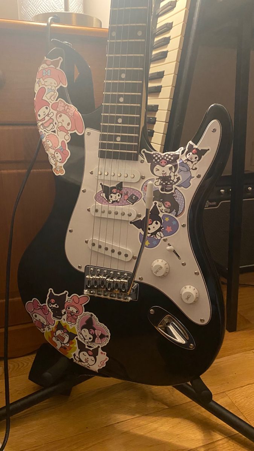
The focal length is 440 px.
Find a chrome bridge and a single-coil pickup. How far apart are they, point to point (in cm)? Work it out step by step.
Chrome bridge: pixel (109, 283), depth ~ 66.5 cm
Single-coil pickup: pixel (117, 173), depth ~ 64.9 cm
Difference in the image plane ~ 16.6 cm
Depth difference = 66.5 - 64.9 = 1.6 cm
Total distance = sqrt(difference in the image plane**2 + depth difference**2) = sqrt(16.6**2 + 1.6**2) = 16.7 cm
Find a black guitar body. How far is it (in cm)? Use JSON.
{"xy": [133, 317], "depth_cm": 66.7}
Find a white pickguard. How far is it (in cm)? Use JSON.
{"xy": [132, 234], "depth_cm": 65.6}
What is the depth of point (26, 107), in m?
0.757
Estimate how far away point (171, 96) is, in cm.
67.0
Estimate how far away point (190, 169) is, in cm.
61.5
